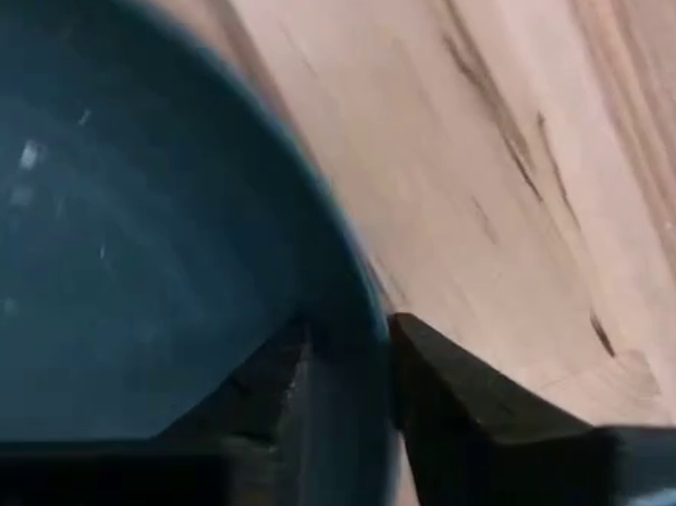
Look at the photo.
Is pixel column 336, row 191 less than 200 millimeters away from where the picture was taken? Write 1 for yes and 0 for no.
1
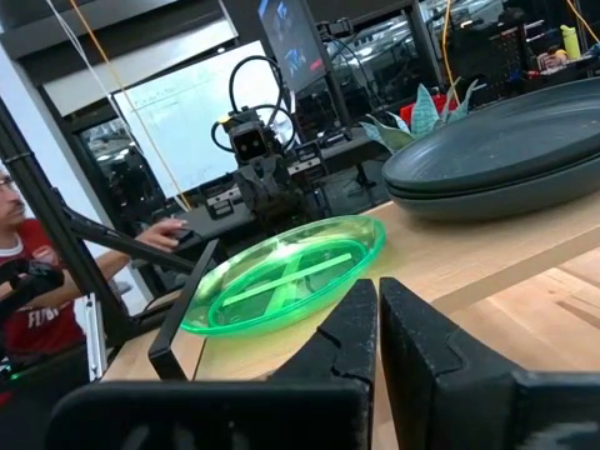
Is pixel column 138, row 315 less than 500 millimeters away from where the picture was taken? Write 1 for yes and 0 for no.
0
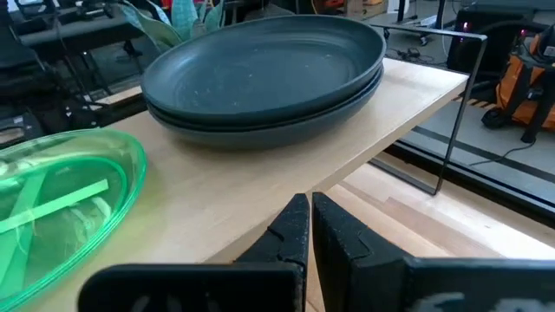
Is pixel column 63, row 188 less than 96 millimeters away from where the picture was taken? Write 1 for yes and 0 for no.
0
